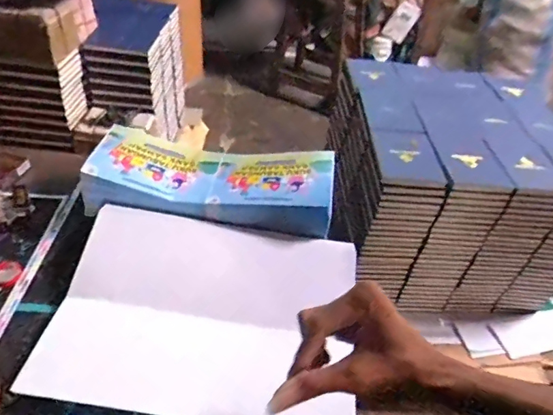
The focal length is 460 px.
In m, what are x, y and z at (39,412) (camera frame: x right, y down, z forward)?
(-0.207, 0.179, 0.412)

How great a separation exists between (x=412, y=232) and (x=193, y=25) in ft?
6.801

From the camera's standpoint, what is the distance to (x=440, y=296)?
1303 mm

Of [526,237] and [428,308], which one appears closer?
[526,237]

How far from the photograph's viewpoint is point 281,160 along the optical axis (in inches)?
24.45

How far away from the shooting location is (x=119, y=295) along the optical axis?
0.507 metres

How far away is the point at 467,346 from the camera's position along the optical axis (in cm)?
126.8

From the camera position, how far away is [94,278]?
1.662 feet

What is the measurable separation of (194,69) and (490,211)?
83.87 inches

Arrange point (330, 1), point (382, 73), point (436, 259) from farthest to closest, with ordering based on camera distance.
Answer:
point (330, 1) → point (382, 73) → point (436, 259)

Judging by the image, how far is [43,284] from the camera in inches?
20.48

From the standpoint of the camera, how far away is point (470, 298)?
130.9 cm

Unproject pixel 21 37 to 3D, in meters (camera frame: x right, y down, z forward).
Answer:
(-0.727, -0.483, 1.342)

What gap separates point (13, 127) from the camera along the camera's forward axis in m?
1.530

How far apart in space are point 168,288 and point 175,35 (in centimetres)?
157.4

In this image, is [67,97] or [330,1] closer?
[67,97]

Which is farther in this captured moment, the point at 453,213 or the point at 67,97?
the point at 67,97

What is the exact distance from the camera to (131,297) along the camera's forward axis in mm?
509

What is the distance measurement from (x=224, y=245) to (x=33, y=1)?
1148 millimetres

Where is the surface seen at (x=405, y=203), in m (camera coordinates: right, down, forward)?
(0.304, -0.009, 1.082)

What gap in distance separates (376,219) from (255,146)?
126.0 centimetres

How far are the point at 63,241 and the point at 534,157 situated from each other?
1421mm

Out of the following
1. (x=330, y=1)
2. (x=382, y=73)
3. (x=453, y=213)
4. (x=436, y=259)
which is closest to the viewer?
(x=453, y=213)
